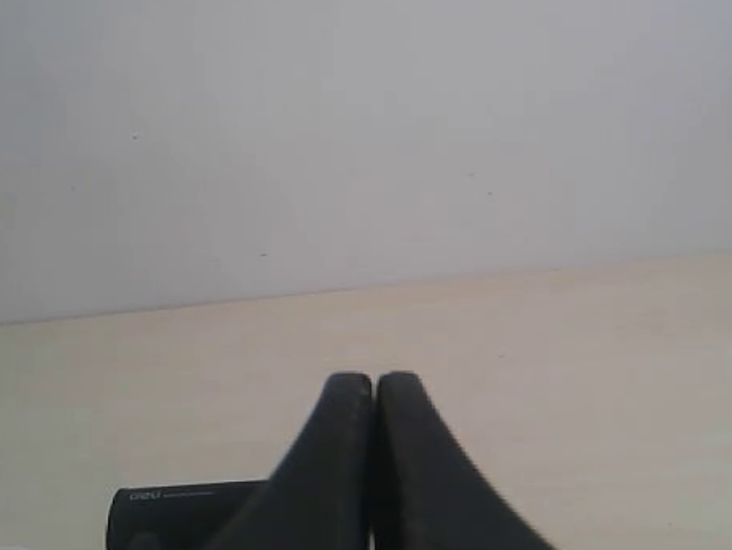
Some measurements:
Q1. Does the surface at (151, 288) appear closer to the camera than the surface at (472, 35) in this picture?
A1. No.

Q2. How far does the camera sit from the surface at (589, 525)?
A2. Roughly 17.4 inches.

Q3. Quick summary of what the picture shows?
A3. A dark gripper with its fingers together over a pale surface, next to a partly visible black object with a plain wall behind.

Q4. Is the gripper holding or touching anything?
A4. Can't tell; a black object is partly behind the fingers

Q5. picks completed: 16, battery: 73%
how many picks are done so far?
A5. 16 picks have been completed.

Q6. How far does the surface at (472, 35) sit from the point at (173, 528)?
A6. Roughly 17.6 inches.

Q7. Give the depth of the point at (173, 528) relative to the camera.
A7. Roughly 15.6 inches.

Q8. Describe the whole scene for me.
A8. The view looks over a pale, light wood-toned surface with a plain greyish-white wall behind it. Dark gripper fingers come up from the bottom centre, and a black object with small light lettering is partly in view at the lower left. The rest of the surface looks clear.

